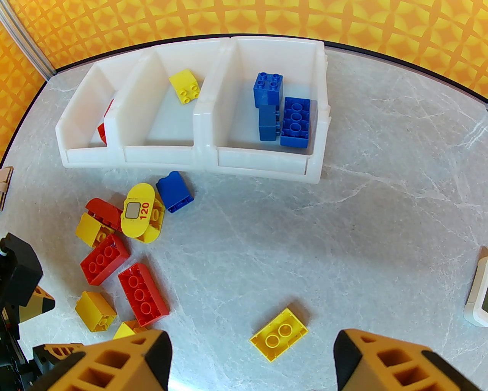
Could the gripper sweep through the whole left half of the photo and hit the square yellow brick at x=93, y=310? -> yes
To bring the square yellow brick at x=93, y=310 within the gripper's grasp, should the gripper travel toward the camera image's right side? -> no
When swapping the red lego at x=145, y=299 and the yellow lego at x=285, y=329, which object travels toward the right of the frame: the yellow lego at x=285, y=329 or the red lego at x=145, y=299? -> the red lego
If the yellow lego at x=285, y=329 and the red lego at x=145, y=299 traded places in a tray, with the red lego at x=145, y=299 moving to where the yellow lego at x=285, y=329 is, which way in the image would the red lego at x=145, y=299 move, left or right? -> right
